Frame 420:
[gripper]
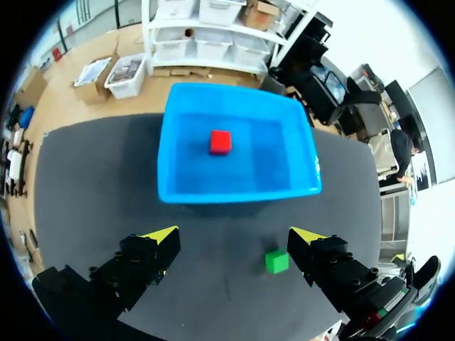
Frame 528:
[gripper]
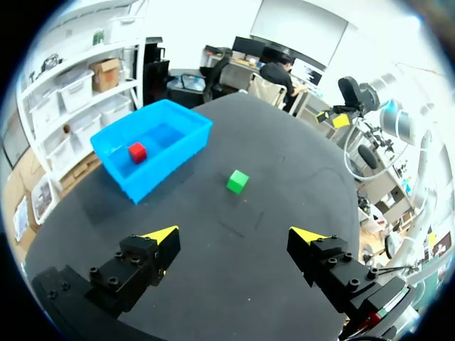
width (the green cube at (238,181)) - 3.3 cm
